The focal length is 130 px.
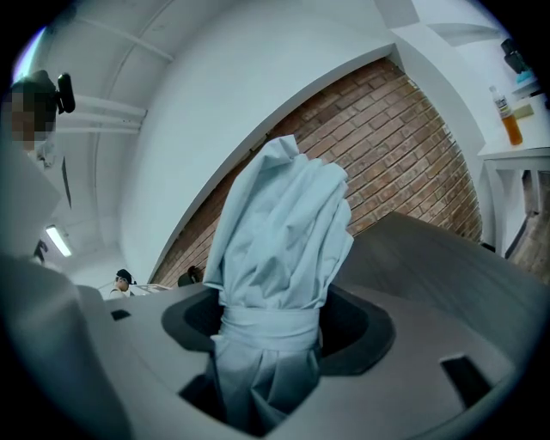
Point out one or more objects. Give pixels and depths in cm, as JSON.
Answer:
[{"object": "umbrella", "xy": [279, 232], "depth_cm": 6.7}]

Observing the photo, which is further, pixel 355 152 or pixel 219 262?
pixel 355 152

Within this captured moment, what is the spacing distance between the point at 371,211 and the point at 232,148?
72.8 cm

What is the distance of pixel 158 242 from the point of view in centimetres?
100.9

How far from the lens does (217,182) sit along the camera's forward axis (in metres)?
0.72

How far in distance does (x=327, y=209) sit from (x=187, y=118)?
1019mm

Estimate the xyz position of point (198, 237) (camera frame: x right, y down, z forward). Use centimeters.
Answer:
(-62.6, 17.5, 95.7)

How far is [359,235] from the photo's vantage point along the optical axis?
539 mm

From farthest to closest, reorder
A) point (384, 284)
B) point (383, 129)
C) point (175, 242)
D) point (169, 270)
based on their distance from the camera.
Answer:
point (169, 270), point (175, 242), point (383, 129), point (384, 284)

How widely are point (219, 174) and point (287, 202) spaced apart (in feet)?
2.30

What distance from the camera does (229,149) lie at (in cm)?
56.5

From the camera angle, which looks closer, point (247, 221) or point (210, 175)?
point (247, 221)

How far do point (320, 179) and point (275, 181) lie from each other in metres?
0.03

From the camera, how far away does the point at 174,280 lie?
1.34 metres

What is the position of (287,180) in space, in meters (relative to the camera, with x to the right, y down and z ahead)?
(0.008, -0.022, 0.076)

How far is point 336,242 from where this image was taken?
74 millimetres

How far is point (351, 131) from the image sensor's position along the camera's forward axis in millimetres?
494

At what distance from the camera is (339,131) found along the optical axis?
1.677 feet
